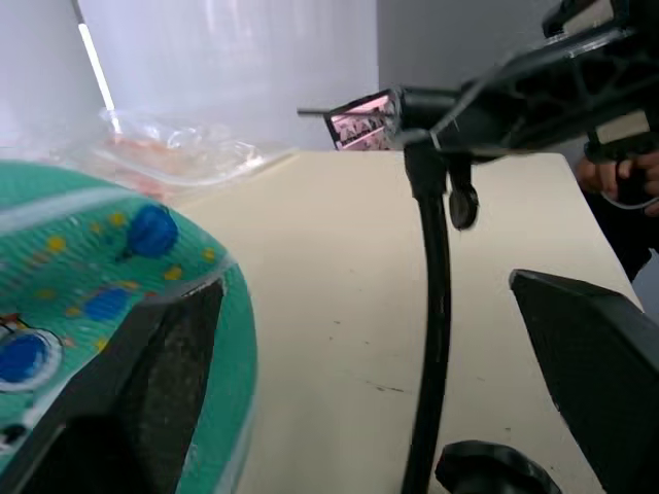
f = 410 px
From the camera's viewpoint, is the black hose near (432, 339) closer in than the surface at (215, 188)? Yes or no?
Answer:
yes
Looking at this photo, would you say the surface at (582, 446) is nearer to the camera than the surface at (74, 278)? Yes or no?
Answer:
yes
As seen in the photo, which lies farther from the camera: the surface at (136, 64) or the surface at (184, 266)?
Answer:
the surface at (136, 64)
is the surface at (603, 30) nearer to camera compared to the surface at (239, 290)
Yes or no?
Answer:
yes
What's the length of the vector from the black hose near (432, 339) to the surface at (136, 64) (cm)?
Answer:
about 97.6 centimetres
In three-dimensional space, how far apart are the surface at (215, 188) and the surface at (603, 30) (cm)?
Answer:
about 46.6 centimetres
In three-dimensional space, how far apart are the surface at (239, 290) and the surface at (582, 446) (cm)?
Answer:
about 11.5 centimetres
